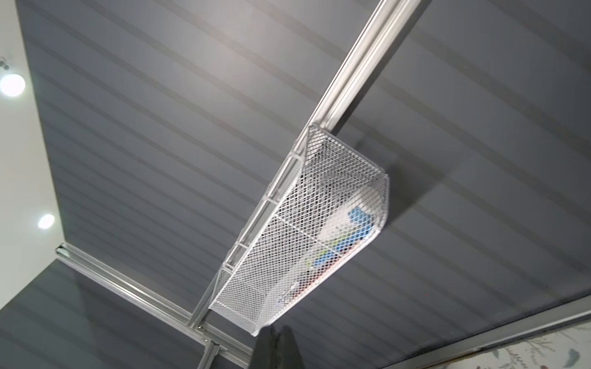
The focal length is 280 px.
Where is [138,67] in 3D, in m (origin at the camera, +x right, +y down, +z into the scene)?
(-0.238, -0.165, 0.403)

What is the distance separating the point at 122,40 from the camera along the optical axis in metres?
0.383

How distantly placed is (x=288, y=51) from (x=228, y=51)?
0.081 m

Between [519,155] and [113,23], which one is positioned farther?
[113,23]

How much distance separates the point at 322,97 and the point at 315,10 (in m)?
0.093

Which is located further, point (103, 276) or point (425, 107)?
point (103, 276)

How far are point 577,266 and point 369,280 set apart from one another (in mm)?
296

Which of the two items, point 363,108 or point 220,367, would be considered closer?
point 363,108

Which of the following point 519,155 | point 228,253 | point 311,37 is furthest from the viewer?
point 228,253

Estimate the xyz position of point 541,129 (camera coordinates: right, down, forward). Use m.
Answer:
(0.272, -0.057, 0.327)

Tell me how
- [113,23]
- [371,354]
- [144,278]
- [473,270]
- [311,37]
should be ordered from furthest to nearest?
1. [144,278]
2. [371,354]
3. [473,270]
4. [113,23]
5. [311,37]

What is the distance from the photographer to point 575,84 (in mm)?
296

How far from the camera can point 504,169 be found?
0.363 meters

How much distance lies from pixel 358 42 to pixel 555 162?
0.873ft

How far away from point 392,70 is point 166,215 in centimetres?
52.6

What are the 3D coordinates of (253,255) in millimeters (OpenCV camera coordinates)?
(-60, 92, 382)

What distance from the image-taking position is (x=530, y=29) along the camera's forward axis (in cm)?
27.8

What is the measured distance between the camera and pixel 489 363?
49.1 centimetres

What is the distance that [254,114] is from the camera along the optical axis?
40.2 cm

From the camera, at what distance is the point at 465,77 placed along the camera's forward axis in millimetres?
314

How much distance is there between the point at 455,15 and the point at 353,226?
0.224 metres

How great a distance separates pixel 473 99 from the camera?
325 millimetres

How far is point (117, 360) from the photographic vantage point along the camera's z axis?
2.489 ft
